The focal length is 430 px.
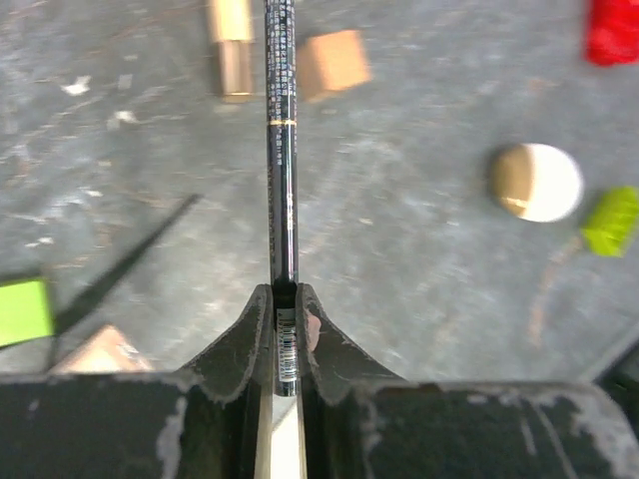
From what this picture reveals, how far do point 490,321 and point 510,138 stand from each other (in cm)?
15.1

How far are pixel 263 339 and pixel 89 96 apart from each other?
17.4 cm

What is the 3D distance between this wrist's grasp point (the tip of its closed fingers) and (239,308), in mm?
105

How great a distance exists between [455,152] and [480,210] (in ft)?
0.167

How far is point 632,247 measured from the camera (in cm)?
46.4

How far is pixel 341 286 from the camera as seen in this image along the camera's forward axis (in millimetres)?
281

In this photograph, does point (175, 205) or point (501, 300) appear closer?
point (175, 205)

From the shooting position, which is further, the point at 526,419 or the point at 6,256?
the point at 6,256

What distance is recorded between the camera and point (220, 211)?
23.9cm

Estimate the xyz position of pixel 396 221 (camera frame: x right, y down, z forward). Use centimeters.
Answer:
(5.3, -1.3, 30.3)

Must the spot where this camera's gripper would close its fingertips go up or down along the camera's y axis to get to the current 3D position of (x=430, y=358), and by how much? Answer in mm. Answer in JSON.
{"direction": "down", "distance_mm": 69}

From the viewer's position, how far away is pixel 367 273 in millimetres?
292

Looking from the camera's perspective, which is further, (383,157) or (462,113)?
(462,113)

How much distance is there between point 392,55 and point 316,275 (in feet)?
0.528

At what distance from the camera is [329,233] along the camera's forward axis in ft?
0.905

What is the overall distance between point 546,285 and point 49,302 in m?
0.381

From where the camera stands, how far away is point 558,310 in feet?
1.314

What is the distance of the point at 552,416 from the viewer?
0.109 ft

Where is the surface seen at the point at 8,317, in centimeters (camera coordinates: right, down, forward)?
(-12.8, 3.2, 16.8)

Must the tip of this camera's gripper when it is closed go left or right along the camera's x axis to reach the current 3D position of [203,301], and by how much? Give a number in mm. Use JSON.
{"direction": "left", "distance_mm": 52}

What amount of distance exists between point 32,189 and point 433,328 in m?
0.269

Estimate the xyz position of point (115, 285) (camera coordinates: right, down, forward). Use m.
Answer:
(-0.103, 0.024, 0.211)

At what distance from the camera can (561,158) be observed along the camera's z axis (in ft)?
1.191

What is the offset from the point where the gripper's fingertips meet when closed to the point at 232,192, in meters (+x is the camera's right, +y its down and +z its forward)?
(-0.038, -0.046, 0.094)

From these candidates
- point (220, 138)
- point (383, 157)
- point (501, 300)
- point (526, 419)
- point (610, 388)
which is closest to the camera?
point (526, 419)

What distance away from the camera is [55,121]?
0.196 meters

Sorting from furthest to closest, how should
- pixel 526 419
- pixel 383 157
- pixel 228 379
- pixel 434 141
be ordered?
pixel 434 141 > pixel 383 157 > pixel 228 379 > pixel 526 419
